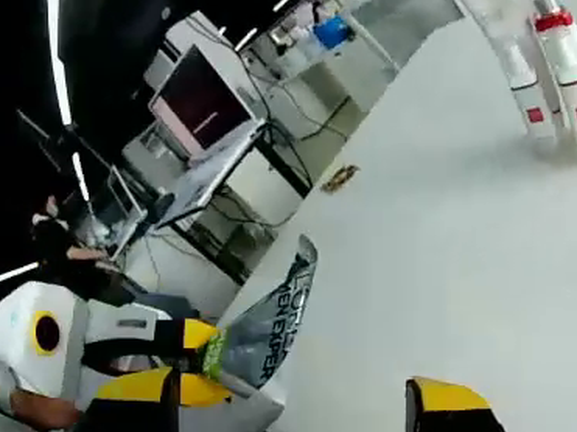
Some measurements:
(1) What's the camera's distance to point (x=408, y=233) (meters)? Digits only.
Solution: 0.322
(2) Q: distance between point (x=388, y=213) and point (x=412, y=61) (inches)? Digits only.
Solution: 24.8
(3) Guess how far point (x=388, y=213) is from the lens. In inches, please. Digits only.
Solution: 14.8
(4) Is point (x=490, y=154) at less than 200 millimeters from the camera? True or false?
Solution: False.
